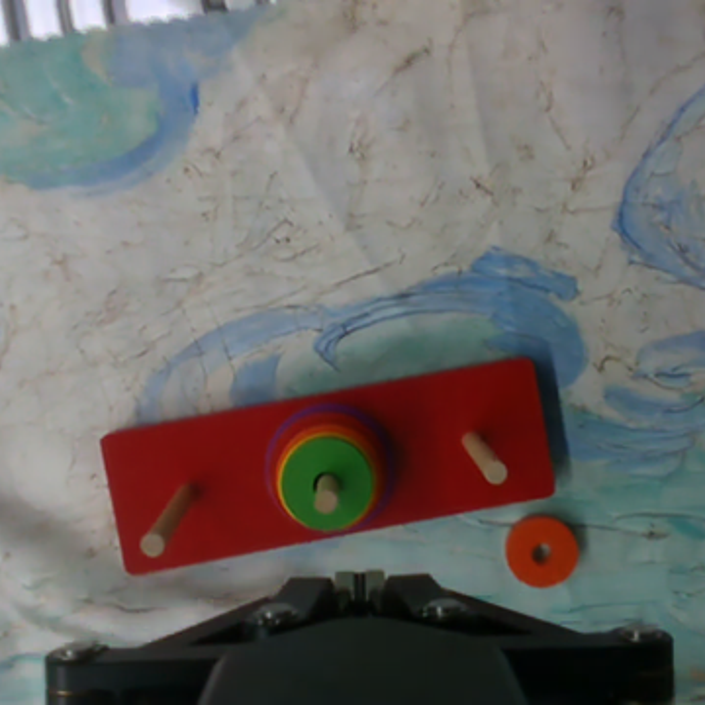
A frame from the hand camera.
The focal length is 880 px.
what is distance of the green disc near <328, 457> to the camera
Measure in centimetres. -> 32.6 centimetres.
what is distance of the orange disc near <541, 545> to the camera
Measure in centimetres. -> 37.2 centimetres.
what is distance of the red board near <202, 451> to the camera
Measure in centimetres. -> 35.8 centimetres.
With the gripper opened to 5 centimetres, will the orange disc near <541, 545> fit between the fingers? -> yes
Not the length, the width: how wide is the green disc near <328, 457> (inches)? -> Looks like 1.4 inches.
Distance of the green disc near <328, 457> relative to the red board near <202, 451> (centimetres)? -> Best guess: 6.1 centimetres.
